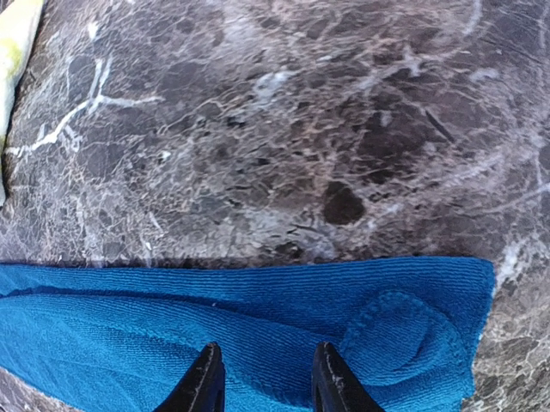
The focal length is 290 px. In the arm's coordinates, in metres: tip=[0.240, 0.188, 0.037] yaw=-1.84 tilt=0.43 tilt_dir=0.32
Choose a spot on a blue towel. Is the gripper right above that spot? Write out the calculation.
Blue towel: pixel (106, 339)
Where the gripper would land: (276, 338)
Offset right in the image ≈ -0.093 m
Offset up in the image ≈ -0.023 m
Image right, in the arm's axes = (cos(yaw), sin(yaw)) = (cos(-1.84), sin(-1.84)) = (-0.266, -0.964)
Image up, in the arm's axes = (-sin(yaw), cos(yaw)) = (0.964, -0.266)
Move = offset right × image right + offset up × image up = -0.093 × (-0.266, -0.964) + (-0.023) × (0.964, -0.266) = (0.003, 0.096) m
Target = tip + move = (0.240, 0.188) + (0.003, 0.096) = (0.243, 0.284) m
Distance to move = √(0.003² + 0.096²) = 0.096 m
Lined up (within 0.02 m)? 0.096 ≥ 0.02, so no
